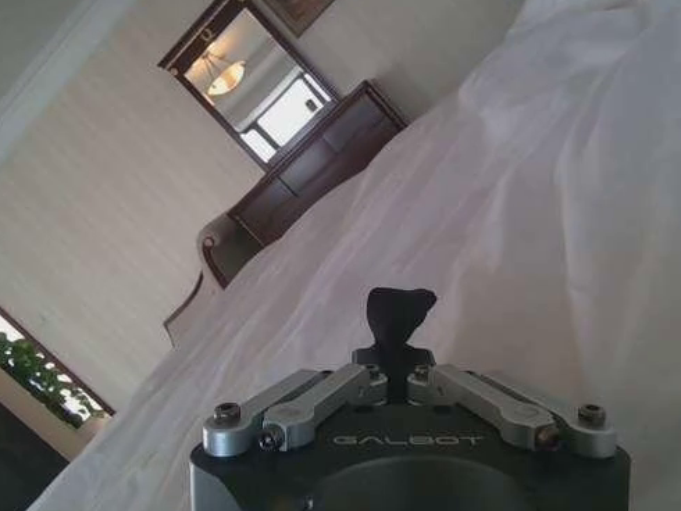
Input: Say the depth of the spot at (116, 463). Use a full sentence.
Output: The spot at (116, 463) has a depth from the camera of 748 mm.
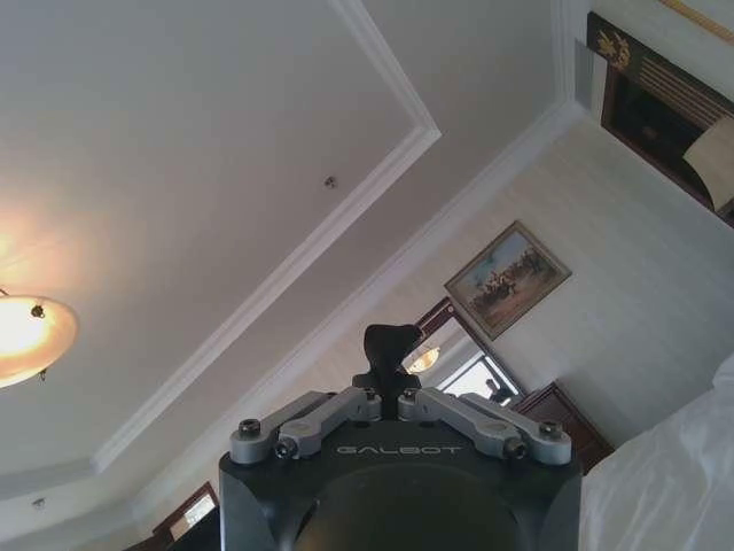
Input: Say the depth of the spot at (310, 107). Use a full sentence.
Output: The spot at (310, 107) has a depth from the camera of 2297 mm.
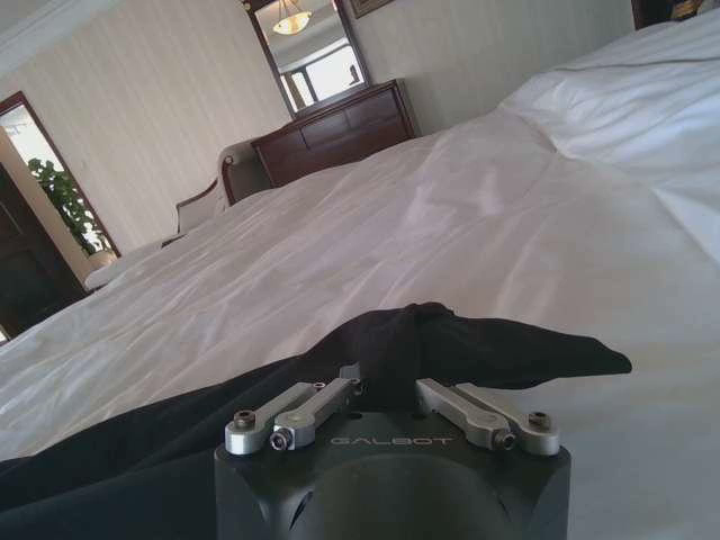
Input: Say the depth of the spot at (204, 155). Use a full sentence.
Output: The spot at (204, 155) has a depth from the camera of 3890 mm.
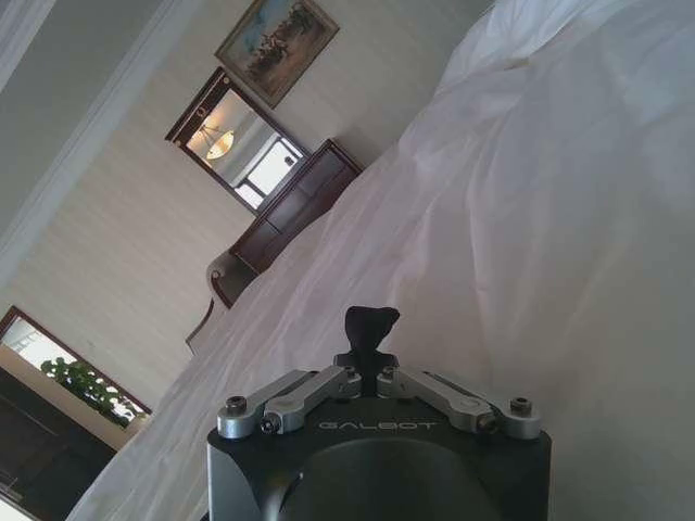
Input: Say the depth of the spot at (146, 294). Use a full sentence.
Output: The spot at (146, 294) has a depth from the camera of 3949 mm.
